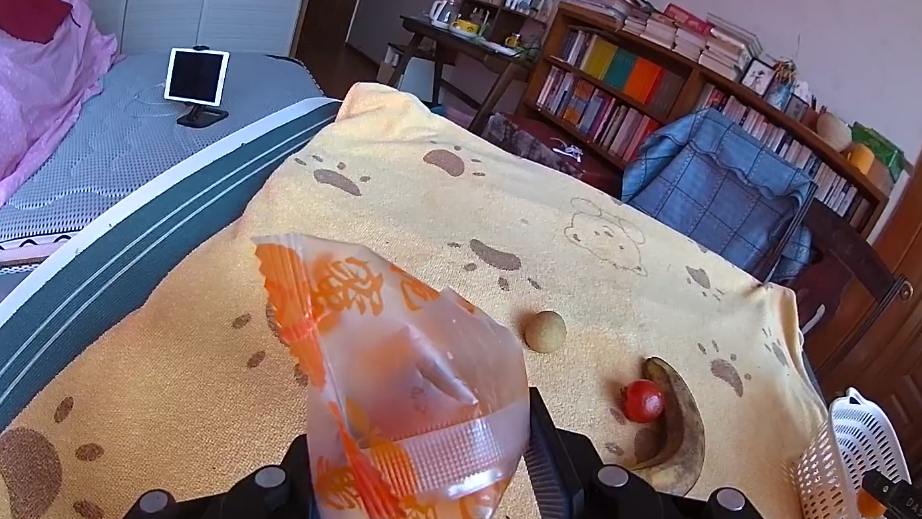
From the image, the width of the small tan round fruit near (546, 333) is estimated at 2.8 centimeters.
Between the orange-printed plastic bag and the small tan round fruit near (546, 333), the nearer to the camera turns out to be the orange-printed plastic bag.
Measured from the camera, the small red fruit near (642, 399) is 23.3 centimeters away.
